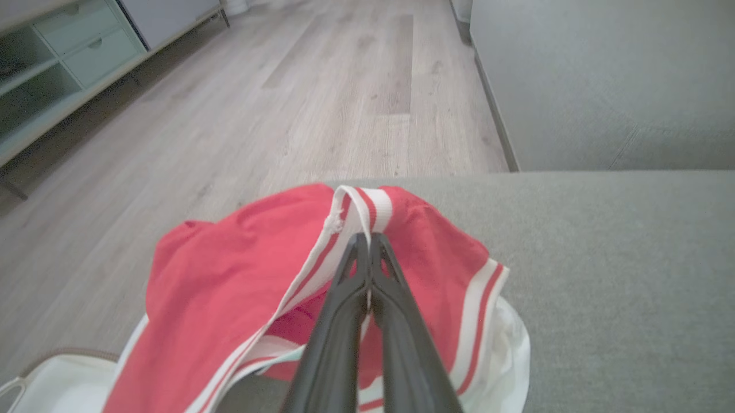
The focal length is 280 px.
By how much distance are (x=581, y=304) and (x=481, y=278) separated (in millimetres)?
72

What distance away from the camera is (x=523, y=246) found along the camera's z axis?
204 millimetres

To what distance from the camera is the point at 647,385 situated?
0.137 metres

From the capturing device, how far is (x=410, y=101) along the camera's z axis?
42.64 inches

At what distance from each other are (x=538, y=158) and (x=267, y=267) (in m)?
0.565

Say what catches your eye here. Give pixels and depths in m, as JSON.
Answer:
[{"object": "garment", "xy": [229, 275], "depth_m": 0.182}]

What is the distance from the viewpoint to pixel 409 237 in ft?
0.469

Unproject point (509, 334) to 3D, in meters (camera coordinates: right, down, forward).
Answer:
(0.082, 0.067, 0.160)

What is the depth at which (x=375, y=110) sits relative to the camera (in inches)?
42.32

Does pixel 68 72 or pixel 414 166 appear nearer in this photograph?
pixel 414 166

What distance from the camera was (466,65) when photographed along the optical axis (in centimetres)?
121.3

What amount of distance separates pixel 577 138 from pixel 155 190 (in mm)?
1189

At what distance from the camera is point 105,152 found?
117.3 cm

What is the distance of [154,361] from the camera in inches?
6.02

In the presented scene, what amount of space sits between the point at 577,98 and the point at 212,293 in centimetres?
55.9

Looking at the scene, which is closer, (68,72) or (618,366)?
(618,366)

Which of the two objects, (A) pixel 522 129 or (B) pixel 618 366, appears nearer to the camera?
(B) pixel 618 366

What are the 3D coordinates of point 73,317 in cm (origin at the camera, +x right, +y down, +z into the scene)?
(-75.1, 25.3, 67.4)
